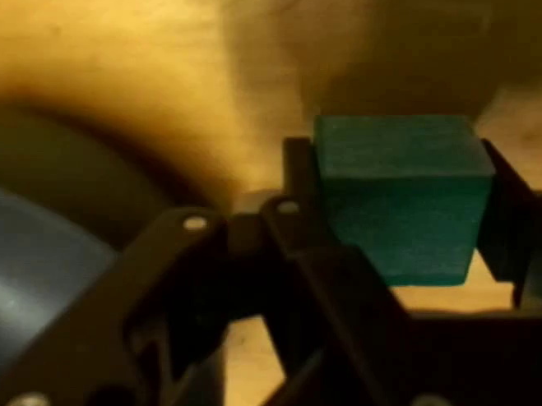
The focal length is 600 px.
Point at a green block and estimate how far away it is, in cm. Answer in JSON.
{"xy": [408, 205], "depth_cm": 14.4}
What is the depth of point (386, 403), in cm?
6.8
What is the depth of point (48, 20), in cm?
19.8
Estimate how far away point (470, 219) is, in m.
0.146
